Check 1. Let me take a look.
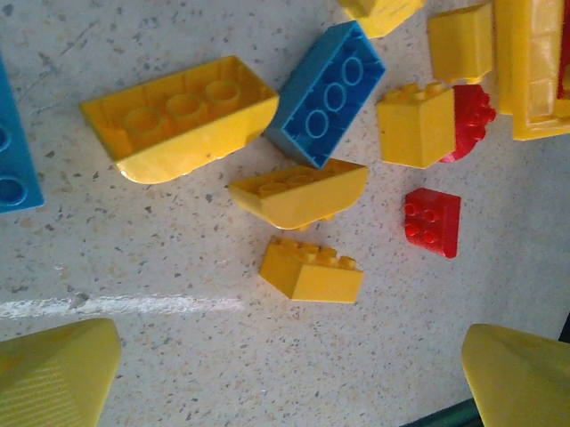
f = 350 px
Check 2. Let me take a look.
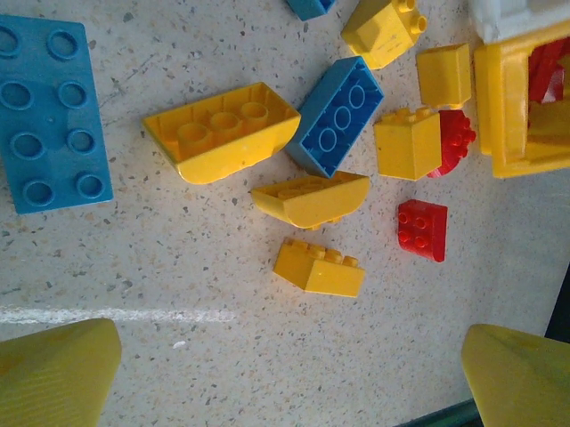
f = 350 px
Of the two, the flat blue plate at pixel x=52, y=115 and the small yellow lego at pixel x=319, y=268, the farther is the small yellow lego.
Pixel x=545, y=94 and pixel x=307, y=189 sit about 30 cm from each other.
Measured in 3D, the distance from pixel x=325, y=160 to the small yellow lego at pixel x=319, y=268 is 6 cm.
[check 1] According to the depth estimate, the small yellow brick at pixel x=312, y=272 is 17 cm from the camera.
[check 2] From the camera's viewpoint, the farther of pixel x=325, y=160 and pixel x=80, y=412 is pixel x=325, y=160.
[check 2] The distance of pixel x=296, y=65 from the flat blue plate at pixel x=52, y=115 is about 13 cm.
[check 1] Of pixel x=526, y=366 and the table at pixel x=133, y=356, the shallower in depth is pixel x=526, y=366.
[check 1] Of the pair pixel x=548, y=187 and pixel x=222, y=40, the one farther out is pixel x=548, y=187.
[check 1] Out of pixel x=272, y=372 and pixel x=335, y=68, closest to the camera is pixel x=335, y=68.
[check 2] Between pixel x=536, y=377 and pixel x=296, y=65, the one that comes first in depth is pixel x=536, y=377.
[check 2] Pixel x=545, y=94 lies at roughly 34 cm from the camera.
